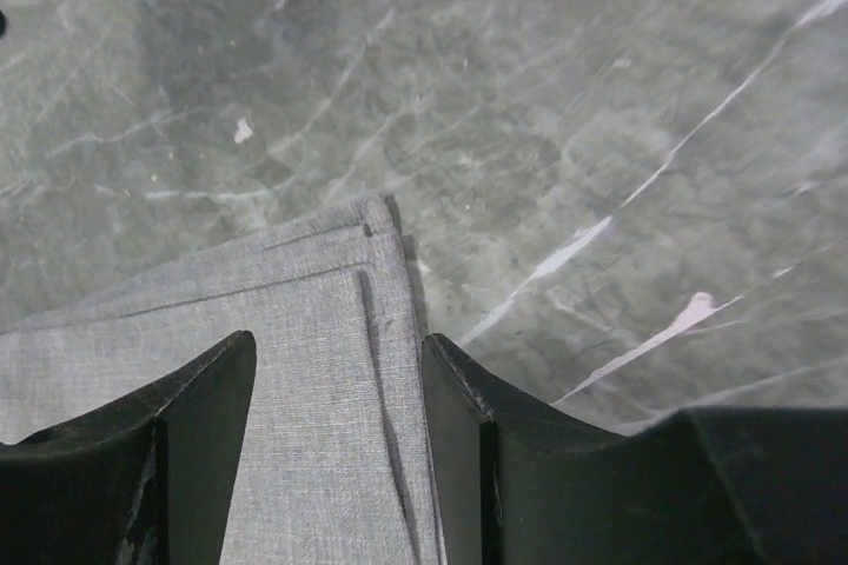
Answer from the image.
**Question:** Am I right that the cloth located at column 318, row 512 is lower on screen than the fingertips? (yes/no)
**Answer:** Yes.

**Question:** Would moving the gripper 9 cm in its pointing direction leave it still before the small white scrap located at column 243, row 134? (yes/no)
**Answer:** yes

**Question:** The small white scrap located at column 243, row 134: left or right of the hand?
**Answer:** Left, I think.

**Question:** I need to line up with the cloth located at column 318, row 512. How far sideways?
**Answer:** 1.0 cm to the left, roughly.

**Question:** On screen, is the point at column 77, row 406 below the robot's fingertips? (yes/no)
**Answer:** Yes.

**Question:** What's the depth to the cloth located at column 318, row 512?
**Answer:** Close to 20.4 cm.

